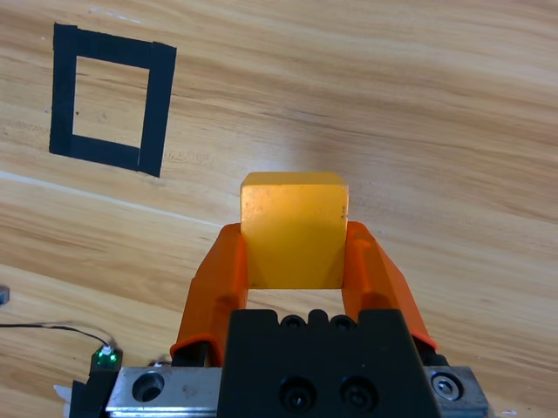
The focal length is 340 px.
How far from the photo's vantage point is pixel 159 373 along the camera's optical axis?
7.8cm

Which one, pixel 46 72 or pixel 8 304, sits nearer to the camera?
pixel 46 72

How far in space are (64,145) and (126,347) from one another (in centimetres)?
19.6

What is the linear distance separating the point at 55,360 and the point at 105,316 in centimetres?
8.4

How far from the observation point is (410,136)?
25.2 centimetres

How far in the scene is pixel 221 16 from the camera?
0.819ft

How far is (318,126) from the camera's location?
0.259 m

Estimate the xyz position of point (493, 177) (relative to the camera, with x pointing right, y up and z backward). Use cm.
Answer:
(15.9, 2.9, -25.1)

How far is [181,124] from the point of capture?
27.2 centimetres

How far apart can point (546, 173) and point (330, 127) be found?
16.0cm

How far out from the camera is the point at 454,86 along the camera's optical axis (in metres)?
0.240

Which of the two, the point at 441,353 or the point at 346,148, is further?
the point at 441,353

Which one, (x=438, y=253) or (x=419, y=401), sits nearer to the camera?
(x=419, y=401)

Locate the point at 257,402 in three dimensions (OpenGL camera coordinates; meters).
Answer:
(-0.004, -0.035, -0.063)

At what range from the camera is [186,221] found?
0.955 feet

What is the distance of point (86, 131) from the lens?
0.284m

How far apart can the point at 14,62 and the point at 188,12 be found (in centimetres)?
15.5

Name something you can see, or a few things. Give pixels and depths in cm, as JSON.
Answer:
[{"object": "yellow cube", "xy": [293, 228], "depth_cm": 13.1}, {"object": "tape square", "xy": [112, 97], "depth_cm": 27.4}]
